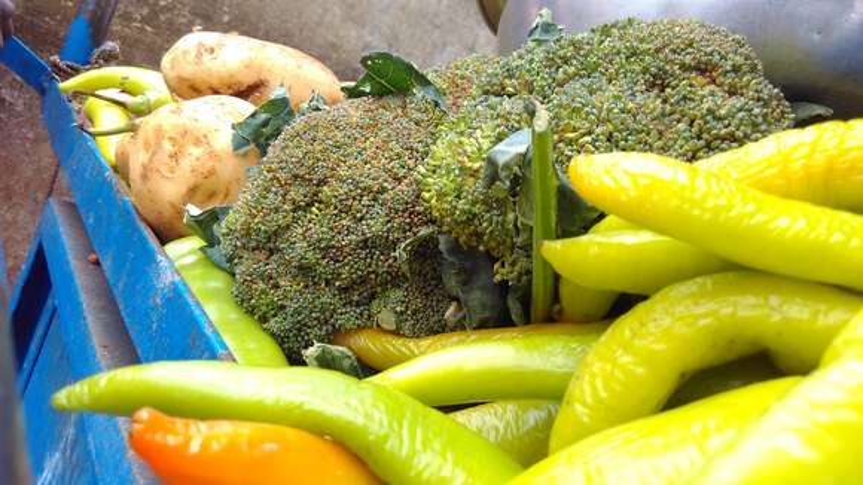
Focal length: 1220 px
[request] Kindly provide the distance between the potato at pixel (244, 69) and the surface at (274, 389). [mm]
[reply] 440 mm.
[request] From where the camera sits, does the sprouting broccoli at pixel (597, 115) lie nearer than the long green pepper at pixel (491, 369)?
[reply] No.
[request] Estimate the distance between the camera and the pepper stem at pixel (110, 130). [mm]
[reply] 779 mm.
